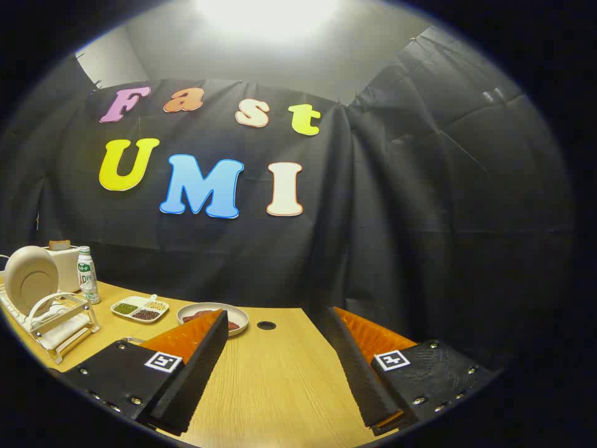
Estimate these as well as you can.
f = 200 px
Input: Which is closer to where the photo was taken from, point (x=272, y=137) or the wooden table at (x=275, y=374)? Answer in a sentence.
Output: Checking point (x=272, y=137) against the wooden table at (x=275, y=374), the one with less depth is the wooden table at (x=275, y=374).
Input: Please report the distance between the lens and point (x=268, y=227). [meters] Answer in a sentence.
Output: In camera coordinates, point (x=268, y=227) has a depth of 0.832 meters.
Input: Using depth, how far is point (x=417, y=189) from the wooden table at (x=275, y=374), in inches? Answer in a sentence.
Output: Point (x=417, y=189) and the wooden table at (x=275, y=374) are 29.2 inches apart.
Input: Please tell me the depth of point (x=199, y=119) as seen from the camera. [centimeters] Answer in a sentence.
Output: Relative to the camera, point (x=199, y=119) sits at a depth of 81.1 centimeters.
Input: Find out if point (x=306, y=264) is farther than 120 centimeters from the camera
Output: No
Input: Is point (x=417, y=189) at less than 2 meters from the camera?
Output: Yes
